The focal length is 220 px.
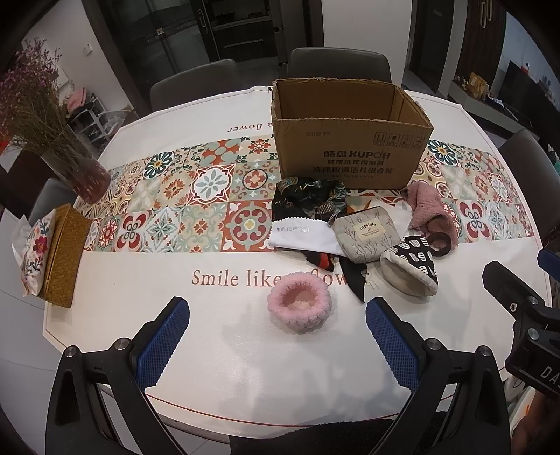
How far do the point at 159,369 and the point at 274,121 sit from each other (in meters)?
0.275

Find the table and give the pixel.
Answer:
(245, 368)

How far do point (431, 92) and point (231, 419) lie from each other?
11.381ft

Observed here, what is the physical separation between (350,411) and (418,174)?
448mm

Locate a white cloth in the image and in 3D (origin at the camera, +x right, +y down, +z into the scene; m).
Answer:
(301,235), at (0.034, -0.005, 0.307)

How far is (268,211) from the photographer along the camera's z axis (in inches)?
14.50

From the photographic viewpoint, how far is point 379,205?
0.331 m

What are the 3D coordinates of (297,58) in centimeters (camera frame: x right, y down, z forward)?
(7.0, -62.6, 55.6)

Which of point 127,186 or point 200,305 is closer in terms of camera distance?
point 200,305

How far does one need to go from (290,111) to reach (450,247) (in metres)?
0.380

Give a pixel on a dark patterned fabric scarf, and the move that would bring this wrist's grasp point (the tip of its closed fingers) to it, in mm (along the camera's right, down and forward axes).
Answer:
[308, 201], offset (48, -91, 198)

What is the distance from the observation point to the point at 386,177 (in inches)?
12.78

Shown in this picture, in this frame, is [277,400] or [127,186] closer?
[277,400]

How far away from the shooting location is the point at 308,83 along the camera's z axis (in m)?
0.310

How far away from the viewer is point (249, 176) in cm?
41.2

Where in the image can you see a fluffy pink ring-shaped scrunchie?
[298,303]

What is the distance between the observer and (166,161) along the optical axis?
1.584 feet

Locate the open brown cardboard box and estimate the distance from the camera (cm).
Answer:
(350, 140), 26.3 cm

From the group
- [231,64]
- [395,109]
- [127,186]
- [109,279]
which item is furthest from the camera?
[231,64]

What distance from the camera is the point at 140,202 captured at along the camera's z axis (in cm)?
43.2

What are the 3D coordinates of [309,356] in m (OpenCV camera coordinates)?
(0.044, 0.161, 0.262)

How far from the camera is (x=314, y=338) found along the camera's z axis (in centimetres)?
27.2
